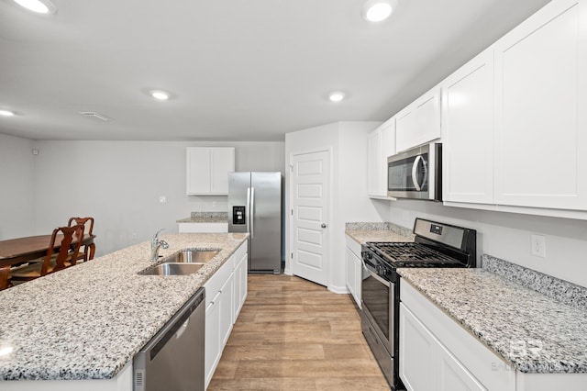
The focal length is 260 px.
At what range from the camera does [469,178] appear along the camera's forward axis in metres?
1.56

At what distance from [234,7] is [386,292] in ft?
6.86

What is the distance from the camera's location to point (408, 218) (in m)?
3.13

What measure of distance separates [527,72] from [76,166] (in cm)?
686

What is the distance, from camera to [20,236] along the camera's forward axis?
5.00m

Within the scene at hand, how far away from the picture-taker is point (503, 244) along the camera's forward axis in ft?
5.51

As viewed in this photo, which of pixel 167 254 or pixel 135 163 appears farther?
pixel 135 163

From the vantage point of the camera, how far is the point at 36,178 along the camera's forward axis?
5238 millimetres

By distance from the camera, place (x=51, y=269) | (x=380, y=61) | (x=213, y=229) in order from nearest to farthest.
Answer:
(x=380, y=61), (x=51, y=269), (x=213, y=229)

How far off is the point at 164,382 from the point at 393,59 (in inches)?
93.9

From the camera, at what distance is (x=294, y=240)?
4.35m

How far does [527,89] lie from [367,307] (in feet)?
6.54

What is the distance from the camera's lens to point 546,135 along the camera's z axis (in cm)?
106

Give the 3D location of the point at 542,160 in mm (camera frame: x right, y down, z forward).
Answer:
(1045, -148, 1083)

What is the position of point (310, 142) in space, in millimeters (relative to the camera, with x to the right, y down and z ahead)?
(269, -837, 4098)

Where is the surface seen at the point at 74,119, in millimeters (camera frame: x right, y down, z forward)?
(-3147, -1089, 3713)

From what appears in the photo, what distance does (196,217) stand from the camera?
5.27 m

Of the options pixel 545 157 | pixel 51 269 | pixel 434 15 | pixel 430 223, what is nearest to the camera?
pixel 545 157

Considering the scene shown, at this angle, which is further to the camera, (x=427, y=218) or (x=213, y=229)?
(x=213, y=229)

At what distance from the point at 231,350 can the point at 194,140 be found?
410cm

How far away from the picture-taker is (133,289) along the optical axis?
1396 millimetres

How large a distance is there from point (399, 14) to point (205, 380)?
253 cm
